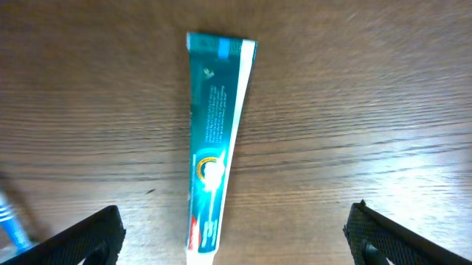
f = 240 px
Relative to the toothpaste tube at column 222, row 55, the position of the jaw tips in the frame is lower.
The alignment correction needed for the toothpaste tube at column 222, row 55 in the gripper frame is 0.6 cm to the left and 5.4 cm up.
